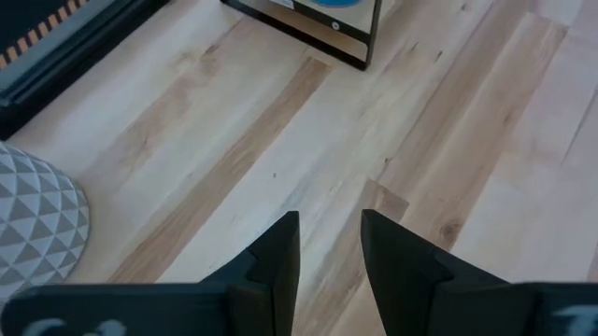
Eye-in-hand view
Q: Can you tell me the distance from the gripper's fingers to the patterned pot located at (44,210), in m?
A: 0.223 metres
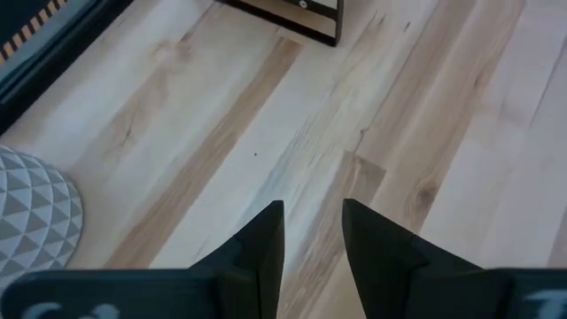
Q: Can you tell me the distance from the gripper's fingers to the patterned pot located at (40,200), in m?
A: 0.226 metres
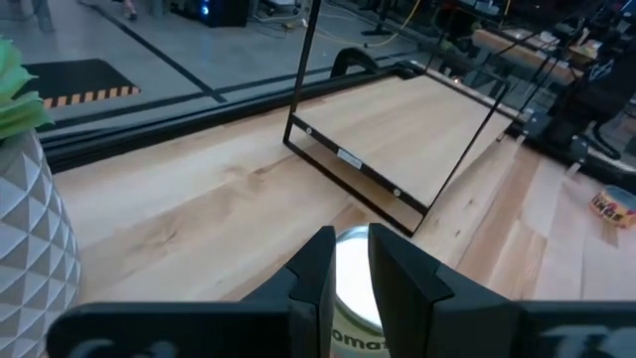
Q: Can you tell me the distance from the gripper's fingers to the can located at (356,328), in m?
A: 0.071 metres
